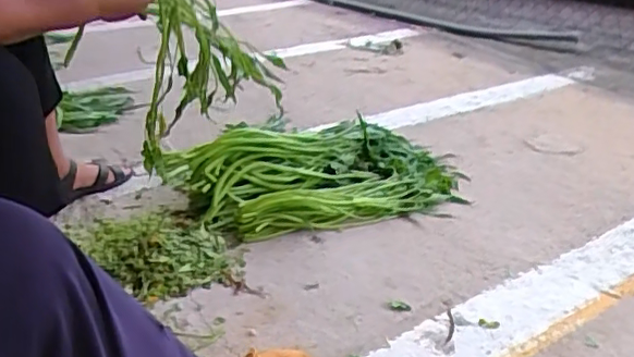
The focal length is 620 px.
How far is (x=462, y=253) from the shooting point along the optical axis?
111.6cm

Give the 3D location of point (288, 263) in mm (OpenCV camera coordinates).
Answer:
(-51, 150, 1094)

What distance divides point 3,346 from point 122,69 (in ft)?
5.929

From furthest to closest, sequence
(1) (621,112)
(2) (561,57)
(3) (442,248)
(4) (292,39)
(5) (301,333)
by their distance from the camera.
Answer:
(4) (292,39) → (2) (561,57) → (1) (621,112) → (3) (442,248) → (5) (301,333)

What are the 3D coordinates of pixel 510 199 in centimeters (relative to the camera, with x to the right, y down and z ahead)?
(39.0, 4.3, 125.8)

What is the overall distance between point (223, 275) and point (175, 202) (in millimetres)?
312

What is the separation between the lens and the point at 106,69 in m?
2.081

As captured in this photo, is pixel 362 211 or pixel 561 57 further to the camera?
pixel 561 57

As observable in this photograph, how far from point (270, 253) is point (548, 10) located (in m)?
1.879

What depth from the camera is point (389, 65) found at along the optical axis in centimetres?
212.0

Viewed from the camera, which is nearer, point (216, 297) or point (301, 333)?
point (301, 333)

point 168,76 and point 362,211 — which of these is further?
point 362,211

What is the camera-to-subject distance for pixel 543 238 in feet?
3.748

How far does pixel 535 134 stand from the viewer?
1606 millimetres

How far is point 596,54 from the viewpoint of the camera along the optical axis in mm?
2172

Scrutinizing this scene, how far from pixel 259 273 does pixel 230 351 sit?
17.9 cm

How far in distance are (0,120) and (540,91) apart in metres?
1.490

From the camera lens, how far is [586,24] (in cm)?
231.3

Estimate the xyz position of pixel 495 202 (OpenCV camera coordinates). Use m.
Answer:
(0.359, 0.049, 1.259)

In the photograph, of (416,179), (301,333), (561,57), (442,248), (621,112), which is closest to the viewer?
(301,333)

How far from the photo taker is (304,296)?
100.6 cm

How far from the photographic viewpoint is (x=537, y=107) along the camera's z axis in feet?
5.832

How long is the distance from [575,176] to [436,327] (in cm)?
62.0
